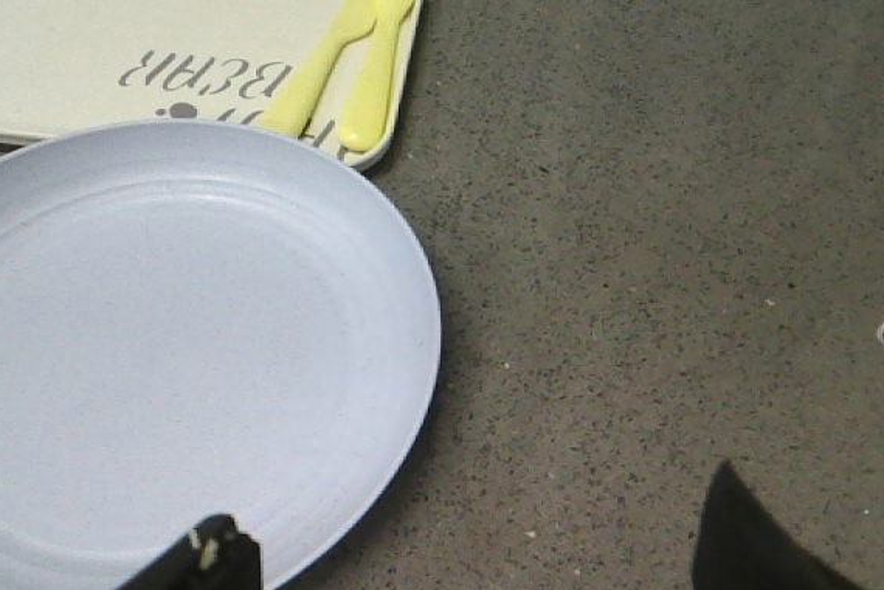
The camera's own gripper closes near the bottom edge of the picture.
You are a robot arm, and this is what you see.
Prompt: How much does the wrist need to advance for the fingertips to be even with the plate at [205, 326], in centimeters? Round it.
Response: 20 cm

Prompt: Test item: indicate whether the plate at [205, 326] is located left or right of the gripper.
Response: Left

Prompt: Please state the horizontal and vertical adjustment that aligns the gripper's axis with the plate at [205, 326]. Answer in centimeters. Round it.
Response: Left by 11 cm; down by 3 cm

